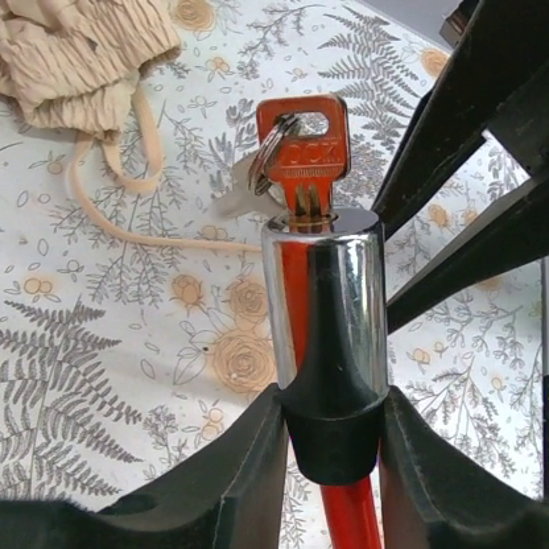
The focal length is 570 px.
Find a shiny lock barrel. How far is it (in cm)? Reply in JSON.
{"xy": [322, 258], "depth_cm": 10.6}
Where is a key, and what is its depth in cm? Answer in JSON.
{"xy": [310, 161], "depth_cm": 11.1}
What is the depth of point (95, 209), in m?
0.331
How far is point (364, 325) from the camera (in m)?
0.114
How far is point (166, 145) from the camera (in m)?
0.376
